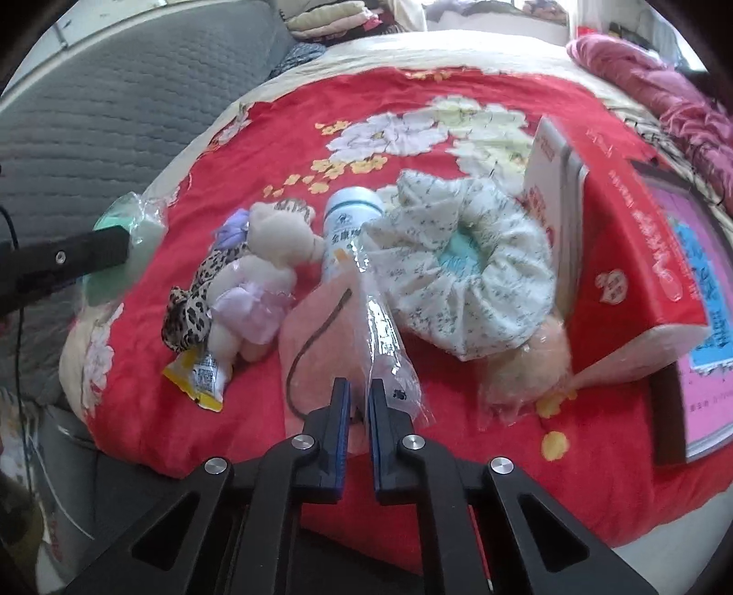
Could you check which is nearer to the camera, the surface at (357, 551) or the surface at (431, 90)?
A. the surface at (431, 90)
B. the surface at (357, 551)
B

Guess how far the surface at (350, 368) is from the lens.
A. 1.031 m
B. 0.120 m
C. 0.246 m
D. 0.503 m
B

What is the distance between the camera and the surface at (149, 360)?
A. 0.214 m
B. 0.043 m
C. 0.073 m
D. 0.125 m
A

